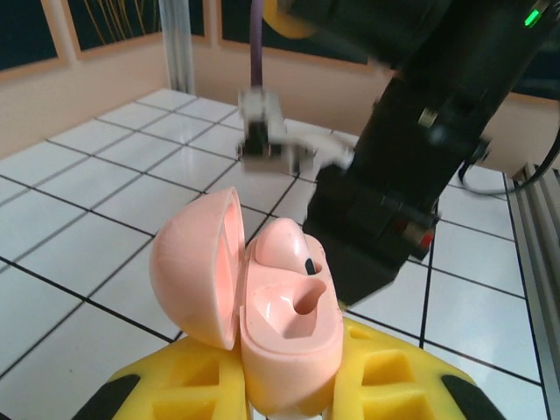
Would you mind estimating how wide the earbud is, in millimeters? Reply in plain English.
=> The physical width of the earbud comes out to 13 mm.
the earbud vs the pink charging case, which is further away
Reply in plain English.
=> Between the earbud and the pink charging case, the one lying at greater depth is the earbud.
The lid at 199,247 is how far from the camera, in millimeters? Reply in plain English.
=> Along the camera's viewing axis, the lid at 199,247 is 64 mm out.
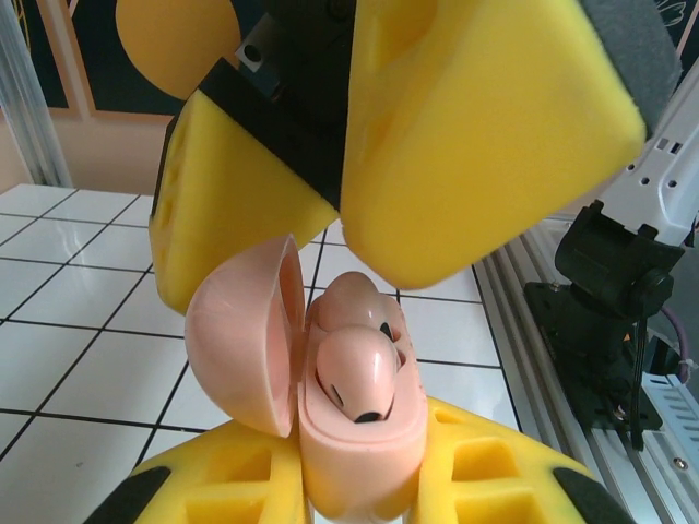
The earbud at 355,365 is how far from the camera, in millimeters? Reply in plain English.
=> Along the camera's viewing axis, the earbud at 355,365 is 64 mm out.
